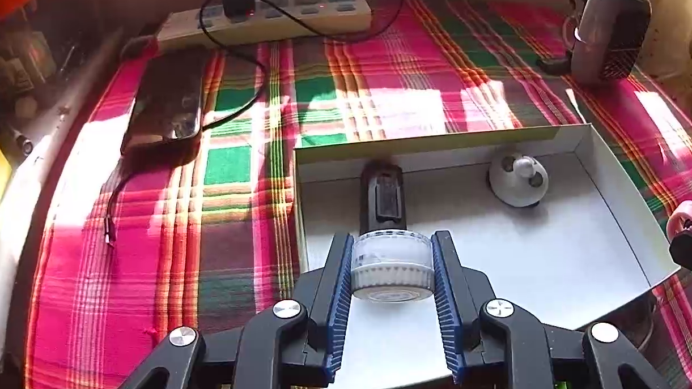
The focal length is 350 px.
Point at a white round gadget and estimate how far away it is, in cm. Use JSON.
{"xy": [517, 180], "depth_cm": 23.4}
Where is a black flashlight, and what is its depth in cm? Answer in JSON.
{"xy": [382, 201], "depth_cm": 20.6}
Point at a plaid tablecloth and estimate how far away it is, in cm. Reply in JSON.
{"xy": [175, 221], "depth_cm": 20.3}
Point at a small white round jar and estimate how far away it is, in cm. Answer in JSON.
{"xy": [389, 265], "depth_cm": 10.2}
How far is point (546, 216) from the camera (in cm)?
23.9
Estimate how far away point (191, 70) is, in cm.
30.1
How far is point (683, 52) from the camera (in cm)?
55.7
